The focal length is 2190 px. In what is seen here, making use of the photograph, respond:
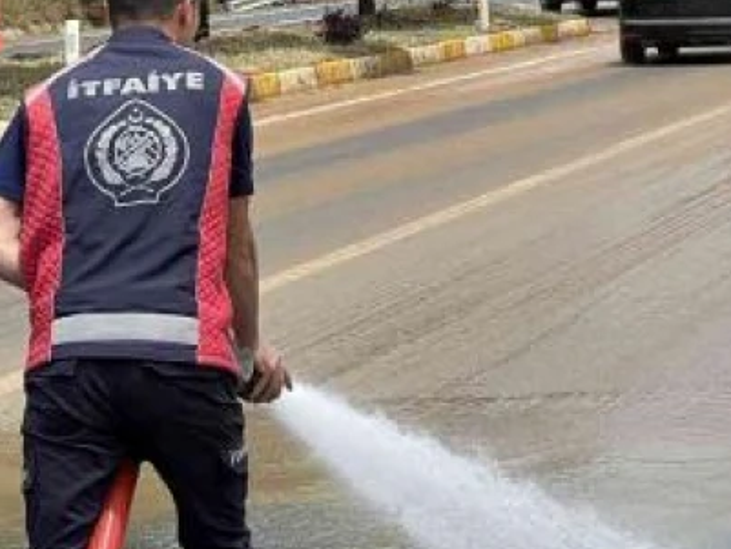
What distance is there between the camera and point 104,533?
3.88 metres

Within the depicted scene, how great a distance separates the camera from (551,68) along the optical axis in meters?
24.3

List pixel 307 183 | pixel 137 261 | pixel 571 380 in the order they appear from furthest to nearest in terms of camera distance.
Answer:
pixel 307 183
pixel 571 380
pixel 137 261

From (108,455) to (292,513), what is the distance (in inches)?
95.4

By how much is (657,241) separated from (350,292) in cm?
186

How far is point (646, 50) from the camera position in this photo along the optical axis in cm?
2456

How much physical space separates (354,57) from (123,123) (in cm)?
2166

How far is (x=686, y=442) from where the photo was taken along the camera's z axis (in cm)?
683

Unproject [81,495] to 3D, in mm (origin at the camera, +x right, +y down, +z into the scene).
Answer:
(-496, 385, 3847)

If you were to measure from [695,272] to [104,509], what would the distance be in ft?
21.0

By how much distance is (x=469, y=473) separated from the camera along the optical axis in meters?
6.55

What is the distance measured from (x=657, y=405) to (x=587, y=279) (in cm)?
258

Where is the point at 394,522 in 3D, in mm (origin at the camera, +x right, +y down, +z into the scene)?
(81, 690, 6099)

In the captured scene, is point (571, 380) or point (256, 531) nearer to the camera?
point (256, 531)

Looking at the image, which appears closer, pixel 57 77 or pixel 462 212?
pixel 57 77

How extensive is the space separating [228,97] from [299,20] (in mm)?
32895

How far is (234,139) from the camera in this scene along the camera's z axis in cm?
384

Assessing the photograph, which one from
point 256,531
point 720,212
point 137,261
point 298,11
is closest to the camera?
point 137,261

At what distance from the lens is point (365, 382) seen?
26.0 ft

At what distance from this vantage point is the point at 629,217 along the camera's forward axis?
38.6 feet

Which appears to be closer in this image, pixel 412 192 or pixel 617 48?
pixel 412 192

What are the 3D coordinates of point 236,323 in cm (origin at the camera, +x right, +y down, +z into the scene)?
(-23, 9, 395)

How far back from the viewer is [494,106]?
64.2ft
